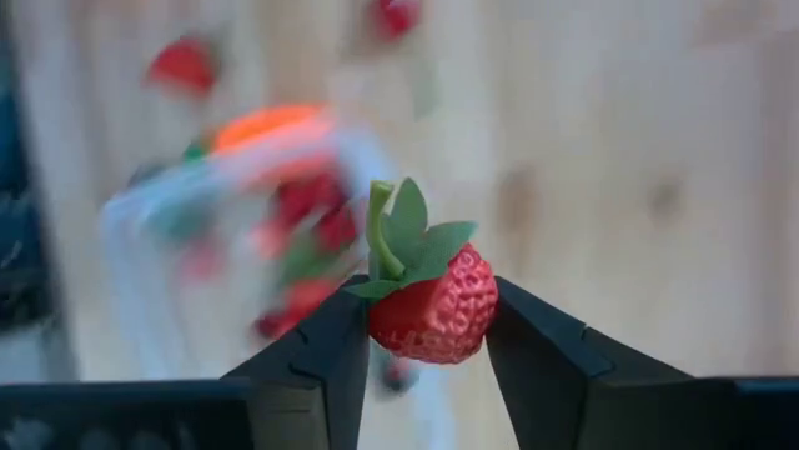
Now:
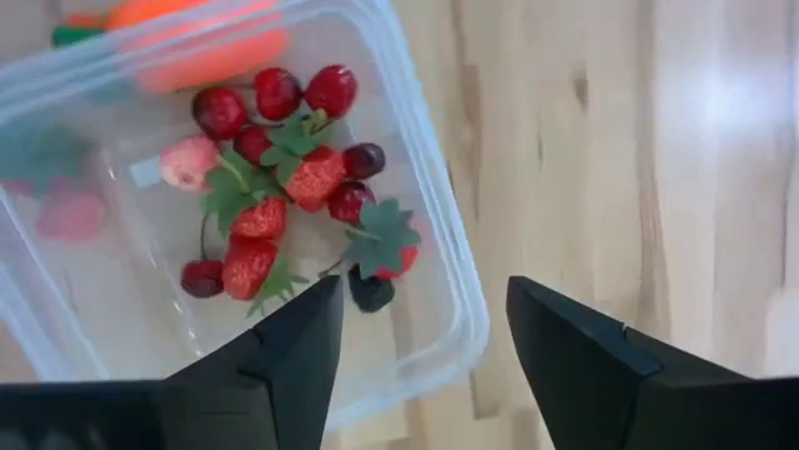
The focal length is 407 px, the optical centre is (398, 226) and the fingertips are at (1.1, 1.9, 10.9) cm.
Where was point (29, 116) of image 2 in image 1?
[169, 208]
